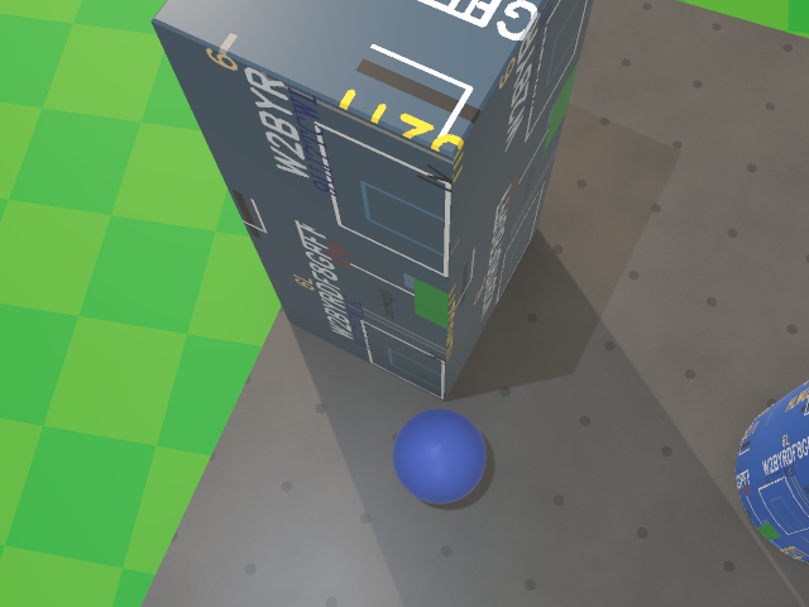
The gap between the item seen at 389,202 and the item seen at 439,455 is 0.3 inches.
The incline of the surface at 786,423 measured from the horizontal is 90°.
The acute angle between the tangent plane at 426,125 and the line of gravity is 90°.
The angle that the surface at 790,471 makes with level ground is 90°.
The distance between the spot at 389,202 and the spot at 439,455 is 5.9 inches.
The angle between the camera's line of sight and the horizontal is 70°.
